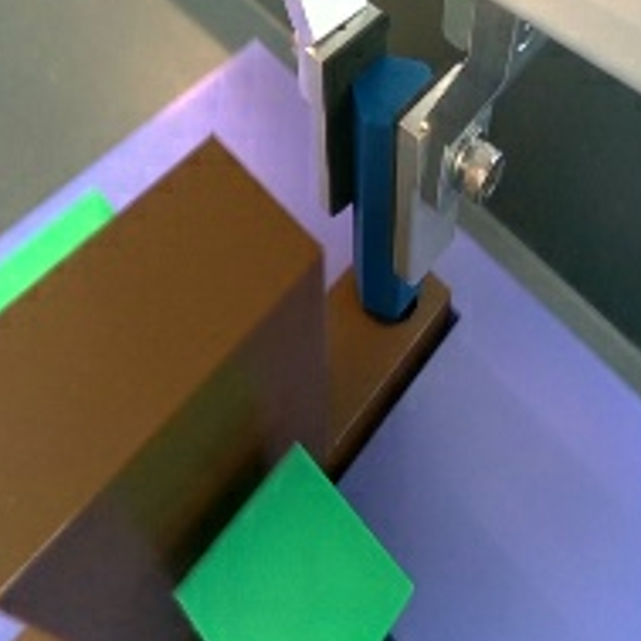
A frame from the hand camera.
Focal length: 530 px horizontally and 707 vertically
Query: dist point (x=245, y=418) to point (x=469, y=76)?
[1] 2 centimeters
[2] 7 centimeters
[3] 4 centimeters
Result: 2
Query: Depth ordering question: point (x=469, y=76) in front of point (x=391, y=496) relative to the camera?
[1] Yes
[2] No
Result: 1
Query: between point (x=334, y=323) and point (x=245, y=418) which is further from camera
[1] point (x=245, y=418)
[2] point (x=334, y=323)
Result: 2
